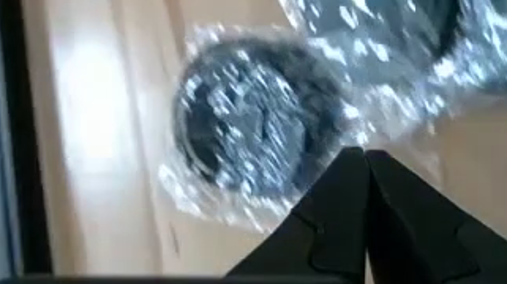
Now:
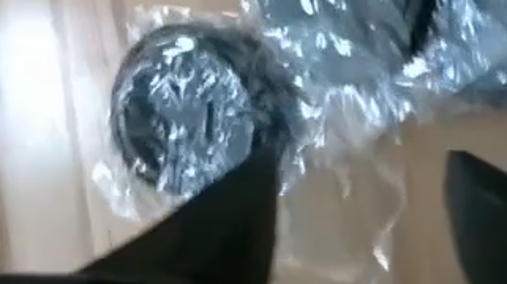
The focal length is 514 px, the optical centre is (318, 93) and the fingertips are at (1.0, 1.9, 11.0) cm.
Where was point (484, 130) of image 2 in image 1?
out of view
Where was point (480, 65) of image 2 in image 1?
[502, 61]
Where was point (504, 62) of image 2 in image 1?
out of view
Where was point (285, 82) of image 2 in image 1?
[329, 86]
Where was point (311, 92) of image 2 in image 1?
[353, 93]
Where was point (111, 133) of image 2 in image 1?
[173, 138]
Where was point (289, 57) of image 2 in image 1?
[333, 64]
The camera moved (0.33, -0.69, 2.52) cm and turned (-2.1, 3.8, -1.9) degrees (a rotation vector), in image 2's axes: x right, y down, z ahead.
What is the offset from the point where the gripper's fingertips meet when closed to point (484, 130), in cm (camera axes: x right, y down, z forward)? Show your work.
In image 1: out of view, so can't triangulate
Depth by eye ≈ 17.2 cm
Right of the camera = (x - centre x) × depth / focal length = (484 - 318) × 17.2 / 514 = 5.6 cm
Down from the camera = (y - centre y) × depth / focal length = (130 - 93) × 17.2 / 514 = 1.2 cm
Offset = (right, down, depth) - fingertips = (5.6, 1.2, 17.2) - (1.0, 1.9, 11.0) = (4.6, -0.7, 6.2) cm
If I closed now, would that point be between the fingertips? no
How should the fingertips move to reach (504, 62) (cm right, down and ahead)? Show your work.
In image 1: out of view, so can't triangulate
Depth by eye ≈ 14.7 cm
Right of the camera = (x - centre x) × depth / focal length = (504 - 318) × 14.7 / 514 = 5.3 cm
Down from the camera = (y - centre y) × depth / focal length = (62 - 93) × 14.7 / 514 = -0.9 cm
Offset = (right, down, depth) - fingertips = (5.3, -0.9, 14.7) - (1.0, 1.9, 11.0) = (4.3, -2.8, 3.7) cm
If I closed now, would that point be between the fingertips? no
